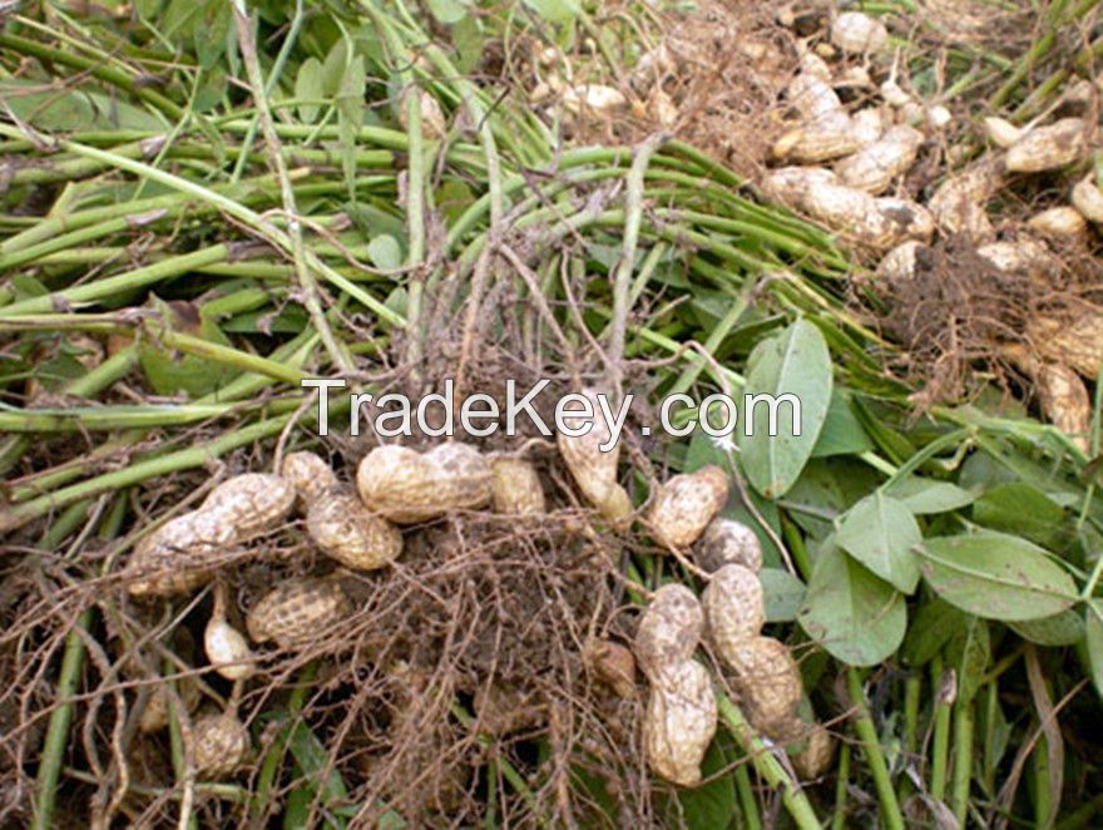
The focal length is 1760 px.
Input: Between the small peanut pod located at (594, 459) and the green stem located at (939, 737), what's the distance? Reply in plain English.
Output: From the small peanut pod located at (594, 459) to the green stem located at (939, 737) it is 0.128 meters.
Input: Longest visible extent of the small peanut pod located at (594, 459)? Reply in plain English.
Output: The span of the small peanut pod located at (594, 459) along its longest direction is 0.035 meters.
Input: To grasp the small peanut pod located at (594, 459), what opening width is needed? Reply in plain English.
Output: The true width of the small peanut pod located at (594, 459) is 0.014 meters.
Input: Camera-to-green stem located at (939, 737) range? Reply in plain English.
Output: In camera coordinates, the green stem located at (939, 737) has a depth of 0.490 meters.
